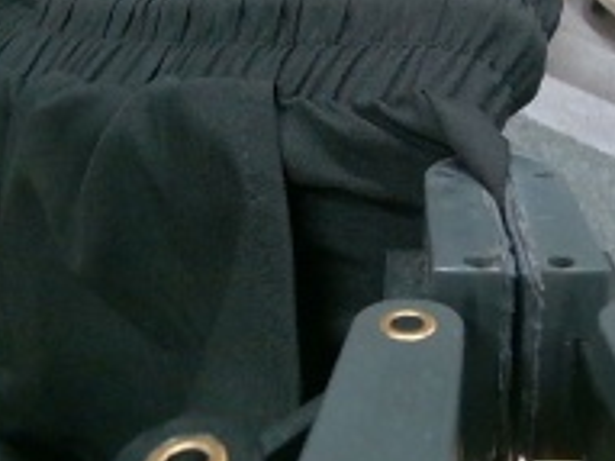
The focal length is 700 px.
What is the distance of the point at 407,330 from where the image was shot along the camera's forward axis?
2.81 inches

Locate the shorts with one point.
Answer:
(233, 24)

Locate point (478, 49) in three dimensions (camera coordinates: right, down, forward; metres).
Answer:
(0.034, -0.036, 0.134)

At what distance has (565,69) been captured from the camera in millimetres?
1672

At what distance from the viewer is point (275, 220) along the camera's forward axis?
136mm

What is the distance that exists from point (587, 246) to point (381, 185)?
6.0 centimetres

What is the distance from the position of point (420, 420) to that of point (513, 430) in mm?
31

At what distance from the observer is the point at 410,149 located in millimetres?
130

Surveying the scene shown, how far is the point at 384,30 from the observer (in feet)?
0.471

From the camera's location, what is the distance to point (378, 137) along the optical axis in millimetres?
132

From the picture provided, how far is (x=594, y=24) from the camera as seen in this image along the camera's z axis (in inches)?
72.06

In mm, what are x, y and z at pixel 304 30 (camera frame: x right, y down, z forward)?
(-1, -45, 156)

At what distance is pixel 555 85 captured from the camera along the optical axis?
162.8 centimetres
